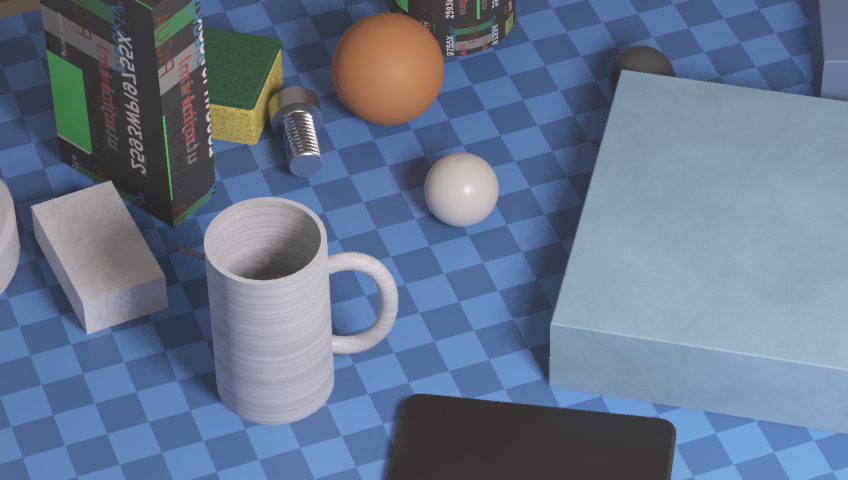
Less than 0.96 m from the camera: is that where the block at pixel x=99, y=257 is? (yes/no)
No

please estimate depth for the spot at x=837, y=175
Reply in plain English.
I'd say 1.82 m.

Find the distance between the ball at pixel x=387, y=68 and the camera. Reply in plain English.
That's 1.88 m.

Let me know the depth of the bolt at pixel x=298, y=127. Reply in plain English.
The bolt at pixel x=298, y=127 sits about 1.89 m away.

